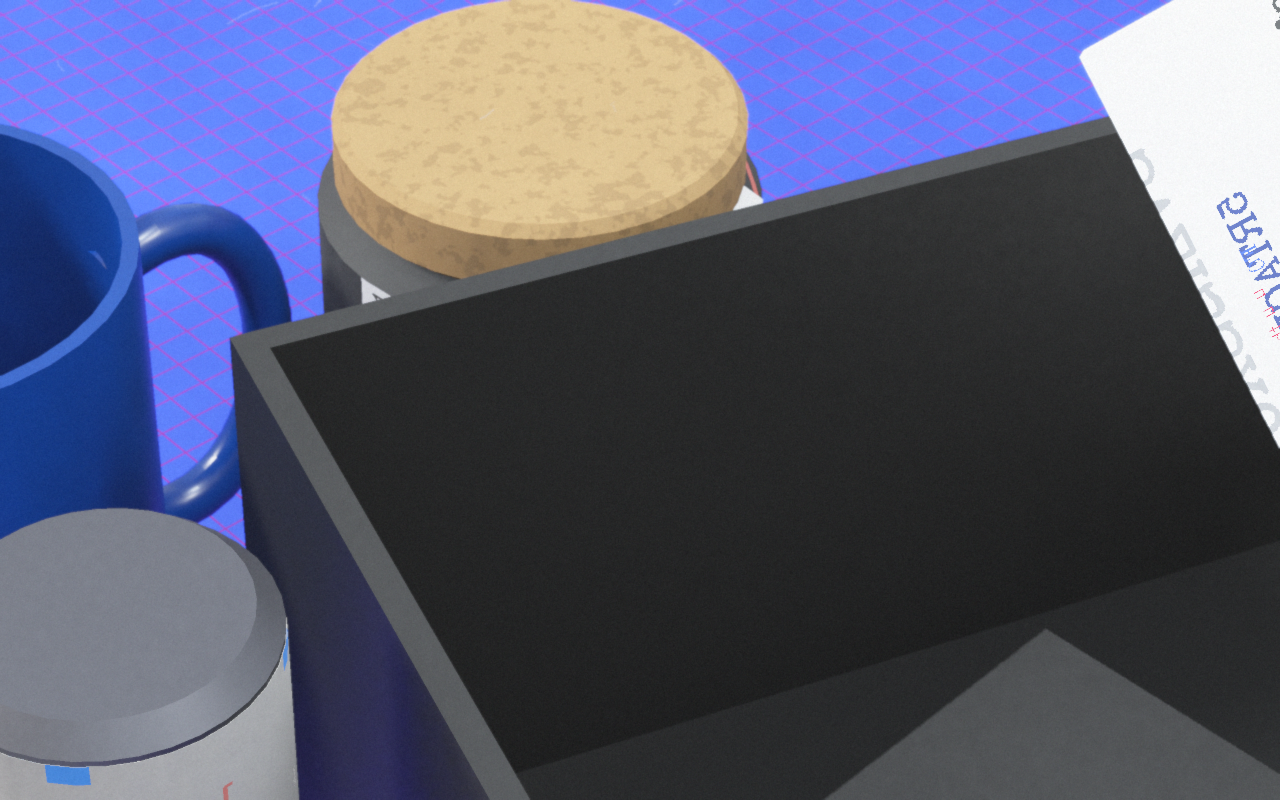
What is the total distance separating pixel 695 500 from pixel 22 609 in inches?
6.58

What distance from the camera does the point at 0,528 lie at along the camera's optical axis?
581 millimetres

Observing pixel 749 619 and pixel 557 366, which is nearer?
pixel 557 366

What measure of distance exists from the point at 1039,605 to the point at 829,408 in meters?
0.09

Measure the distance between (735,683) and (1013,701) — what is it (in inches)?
2.30

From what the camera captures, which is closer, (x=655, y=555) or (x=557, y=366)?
(x=557, y=366)

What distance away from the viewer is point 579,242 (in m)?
0.61

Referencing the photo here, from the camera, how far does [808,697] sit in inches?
26.12

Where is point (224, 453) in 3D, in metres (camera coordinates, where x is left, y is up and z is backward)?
(0.082, -0.011, -0.668)

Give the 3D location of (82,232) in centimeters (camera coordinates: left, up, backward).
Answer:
(10.3, 3.1, -62.3)

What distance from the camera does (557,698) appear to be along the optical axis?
0.64 m

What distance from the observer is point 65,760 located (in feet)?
1.54

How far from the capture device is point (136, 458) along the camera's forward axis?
1.986 feet

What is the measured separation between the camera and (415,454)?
0.59m

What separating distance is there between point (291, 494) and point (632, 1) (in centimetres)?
34.1

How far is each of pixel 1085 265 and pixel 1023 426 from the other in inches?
1.46

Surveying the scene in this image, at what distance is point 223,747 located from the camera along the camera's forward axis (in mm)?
479

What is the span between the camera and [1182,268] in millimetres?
639

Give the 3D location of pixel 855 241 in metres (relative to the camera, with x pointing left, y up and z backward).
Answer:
(-0.038, 0.028, -0.599)

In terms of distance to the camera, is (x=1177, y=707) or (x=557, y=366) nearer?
(x=557, y=366)

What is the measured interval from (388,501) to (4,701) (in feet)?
0.42
